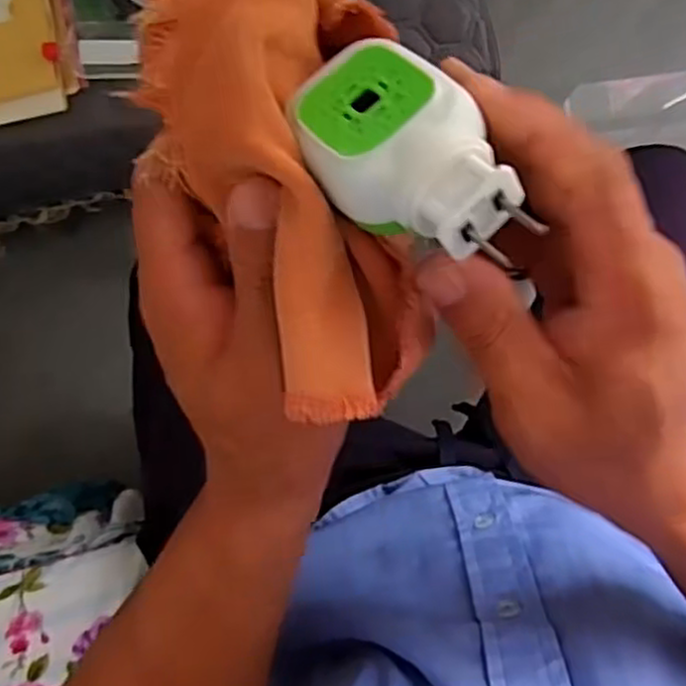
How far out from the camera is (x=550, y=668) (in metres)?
0.30

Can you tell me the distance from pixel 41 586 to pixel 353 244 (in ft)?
1.76

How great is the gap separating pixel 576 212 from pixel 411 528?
0.28 metres

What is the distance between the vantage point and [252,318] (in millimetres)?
238

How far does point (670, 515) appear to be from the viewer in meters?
0.25

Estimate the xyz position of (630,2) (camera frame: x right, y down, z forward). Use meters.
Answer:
(0.505, -0.596, 1.204)

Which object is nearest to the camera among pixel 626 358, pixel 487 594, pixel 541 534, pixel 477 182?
pixel 477 182

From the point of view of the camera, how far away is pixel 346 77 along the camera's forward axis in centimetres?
21.8

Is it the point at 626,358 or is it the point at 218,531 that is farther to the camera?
the point at 218,531

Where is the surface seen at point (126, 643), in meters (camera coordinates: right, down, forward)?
(-0.086, 0.119, 0.314)

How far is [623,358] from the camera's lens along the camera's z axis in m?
0.22

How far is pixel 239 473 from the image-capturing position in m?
0.26

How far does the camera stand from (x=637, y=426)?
22.3 centimetres

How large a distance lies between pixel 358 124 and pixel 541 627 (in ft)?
0.76

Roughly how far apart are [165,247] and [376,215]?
0.246ft

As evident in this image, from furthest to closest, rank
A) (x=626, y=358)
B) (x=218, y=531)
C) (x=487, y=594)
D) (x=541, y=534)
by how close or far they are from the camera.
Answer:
(x=541, y=534), (x=487, y=594), (x=218, y=531), (x=626, y=358)

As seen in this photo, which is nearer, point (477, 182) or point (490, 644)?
point (477, 182)

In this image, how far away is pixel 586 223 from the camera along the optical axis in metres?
0.21

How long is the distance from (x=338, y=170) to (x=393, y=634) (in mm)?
209

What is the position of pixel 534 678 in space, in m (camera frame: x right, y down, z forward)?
(0.074, 0.127, 0.298)

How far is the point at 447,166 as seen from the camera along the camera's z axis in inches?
7.90

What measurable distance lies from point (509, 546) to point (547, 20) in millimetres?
1121
